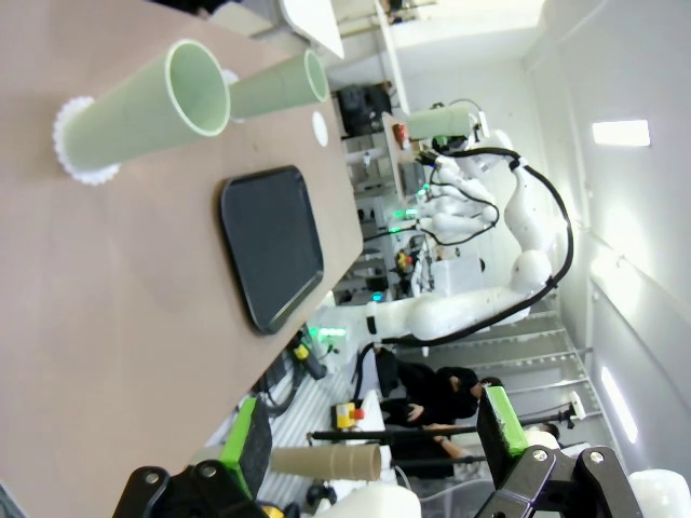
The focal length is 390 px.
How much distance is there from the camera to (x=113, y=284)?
0.361 meters

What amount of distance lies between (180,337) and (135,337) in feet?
0.243

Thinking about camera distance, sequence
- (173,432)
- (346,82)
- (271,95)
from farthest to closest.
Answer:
(346,82), (271,95), (173,432)

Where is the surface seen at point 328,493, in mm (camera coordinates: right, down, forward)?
(-44, 626, 957)

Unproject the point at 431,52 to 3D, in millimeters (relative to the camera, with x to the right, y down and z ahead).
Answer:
(957, -2365, 3854)

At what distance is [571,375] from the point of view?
390.6 cm

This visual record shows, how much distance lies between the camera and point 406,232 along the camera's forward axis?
8.554 feet

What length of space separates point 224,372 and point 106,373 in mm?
204

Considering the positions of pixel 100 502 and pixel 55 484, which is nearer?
pixel 55 484

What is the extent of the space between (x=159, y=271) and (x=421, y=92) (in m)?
5.232

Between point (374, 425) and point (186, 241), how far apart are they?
1124 mm

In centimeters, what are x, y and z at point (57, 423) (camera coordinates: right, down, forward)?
(-25.6, 14.1, 26.3)

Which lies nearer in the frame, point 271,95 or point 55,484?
point 55,484

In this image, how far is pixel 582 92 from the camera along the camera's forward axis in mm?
3126

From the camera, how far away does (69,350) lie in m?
0.295

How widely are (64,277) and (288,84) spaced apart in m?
0.419

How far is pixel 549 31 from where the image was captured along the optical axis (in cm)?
339.7

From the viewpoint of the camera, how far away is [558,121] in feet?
13.060

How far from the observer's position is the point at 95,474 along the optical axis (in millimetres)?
285

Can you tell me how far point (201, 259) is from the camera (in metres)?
0.511

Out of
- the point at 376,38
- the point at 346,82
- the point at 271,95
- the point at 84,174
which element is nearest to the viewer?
the point at 84,174

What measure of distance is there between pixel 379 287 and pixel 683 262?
224.8 cm

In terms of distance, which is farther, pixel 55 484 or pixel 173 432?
pixel 173 432
